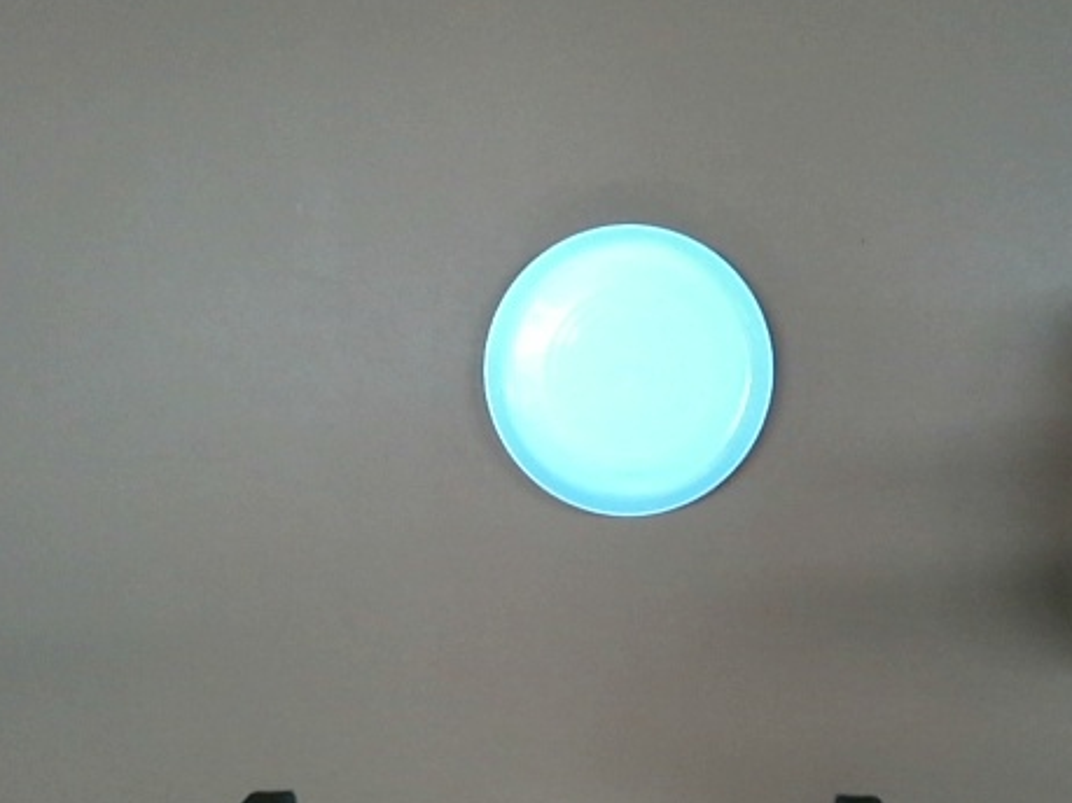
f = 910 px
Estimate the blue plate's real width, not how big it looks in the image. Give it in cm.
About 18.5 cm.
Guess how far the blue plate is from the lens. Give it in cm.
About 58.8 cm.
